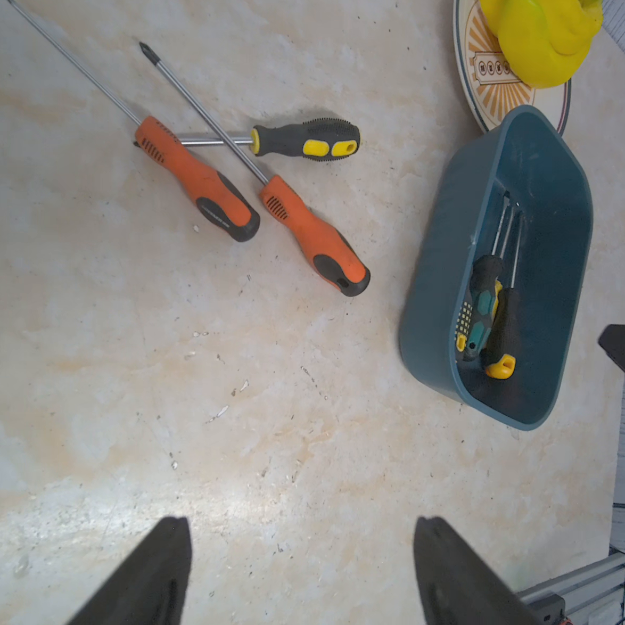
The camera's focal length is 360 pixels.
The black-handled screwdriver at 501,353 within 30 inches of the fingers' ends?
Yes.
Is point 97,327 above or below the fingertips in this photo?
In the photo, point 97,327 is above the fingertips.
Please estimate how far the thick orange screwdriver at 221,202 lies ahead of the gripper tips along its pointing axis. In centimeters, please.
The thick orange screwdriver at 221,202 is 16.0 centimeters ahead.
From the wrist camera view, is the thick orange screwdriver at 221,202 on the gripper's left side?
Yes.
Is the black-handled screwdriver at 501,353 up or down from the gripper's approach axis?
It's down.
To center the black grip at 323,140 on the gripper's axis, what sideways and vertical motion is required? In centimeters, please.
Aligning the claw with the black grip at 323,140 in the end effector's frame takes 2.4 centimeters to the right and 8.1 centimeters up.
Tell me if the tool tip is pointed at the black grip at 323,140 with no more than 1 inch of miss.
No.
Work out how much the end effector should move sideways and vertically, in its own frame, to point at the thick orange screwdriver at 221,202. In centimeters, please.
Move 4.1 centimeters to the left and 5.1 centimeters up.
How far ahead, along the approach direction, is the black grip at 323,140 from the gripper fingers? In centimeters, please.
About 21.4 centimeters.
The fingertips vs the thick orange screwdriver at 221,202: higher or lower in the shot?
The fingertips are lower in the shot.
